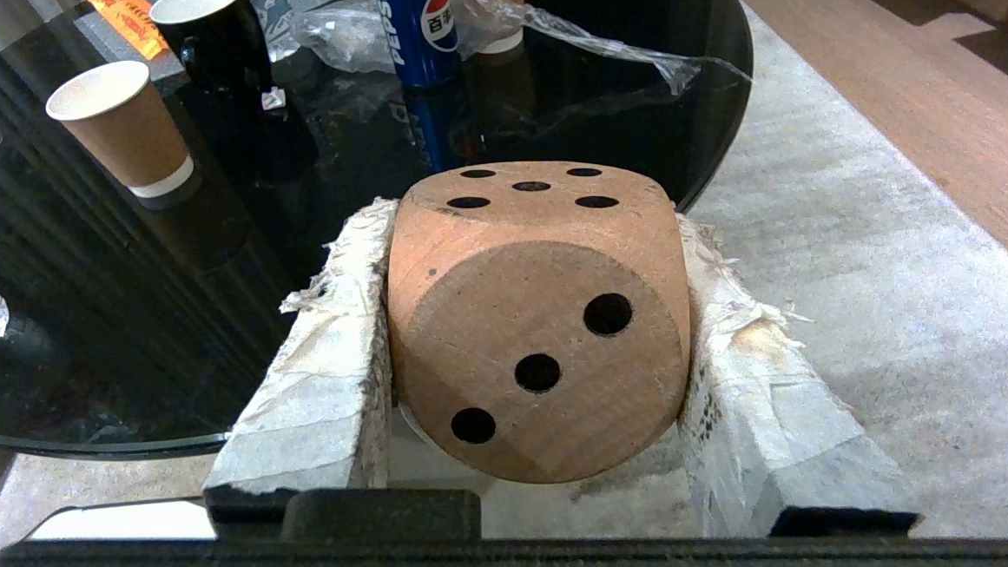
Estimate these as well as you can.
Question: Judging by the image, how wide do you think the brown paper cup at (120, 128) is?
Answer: about 7.4 cm

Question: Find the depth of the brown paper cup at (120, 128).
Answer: about 44.0 cm

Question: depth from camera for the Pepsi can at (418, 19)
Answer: about 49.5 cm

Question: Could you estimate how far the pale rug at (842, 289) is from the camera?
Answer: about 82.6 cm

